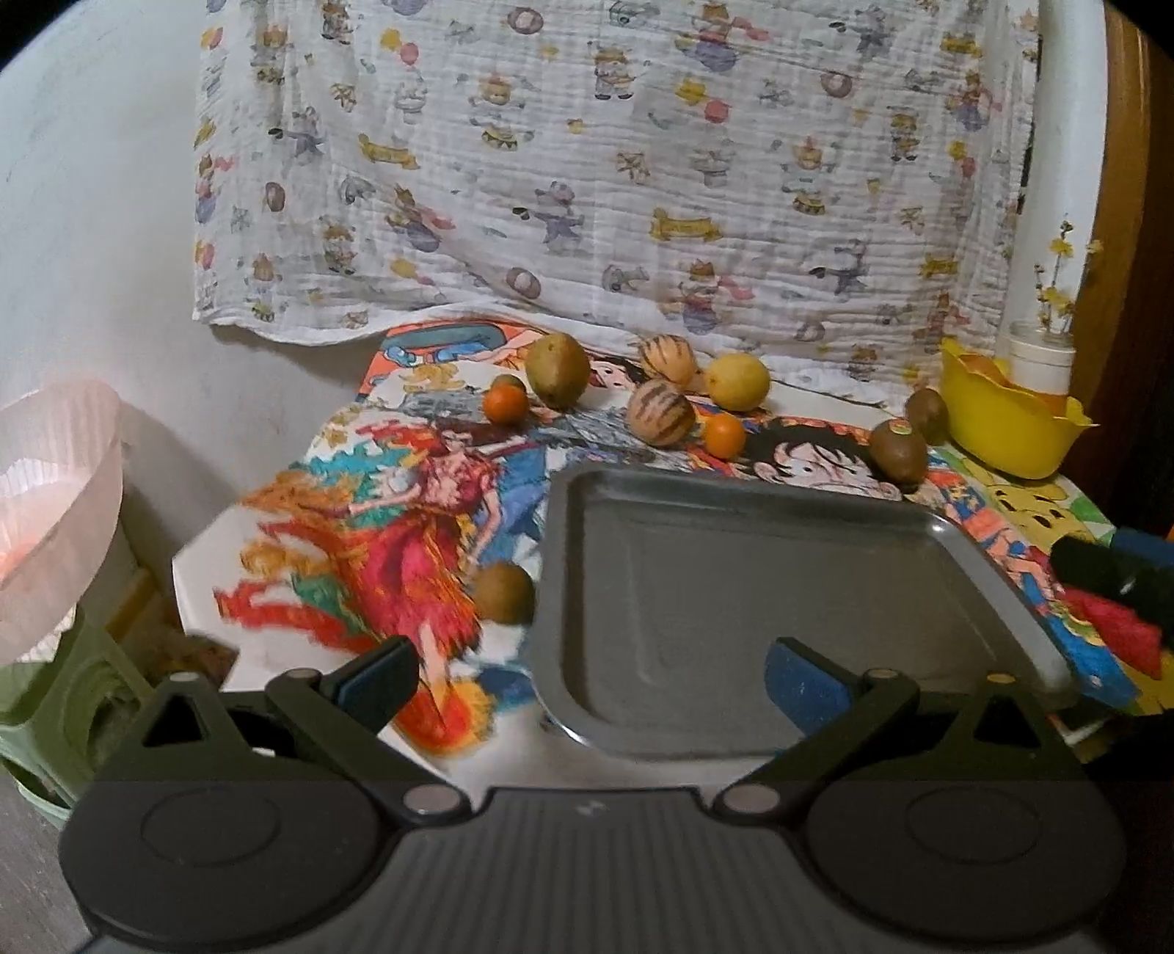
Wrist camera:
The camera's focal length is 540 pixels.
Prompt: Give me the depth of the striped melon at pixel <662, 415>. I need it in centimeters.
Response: 38.1

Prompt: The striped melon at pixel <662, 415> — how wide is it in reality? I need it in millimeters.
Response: 49

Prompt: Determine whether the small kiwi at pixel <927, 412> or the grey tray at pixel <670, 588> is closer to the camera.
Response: grey tray

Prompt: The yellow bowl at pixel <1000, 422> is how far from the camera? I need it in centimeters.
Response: 44.2

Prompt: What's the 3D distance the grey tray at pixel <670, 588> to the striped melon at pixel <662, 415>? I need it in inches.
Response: 6.0

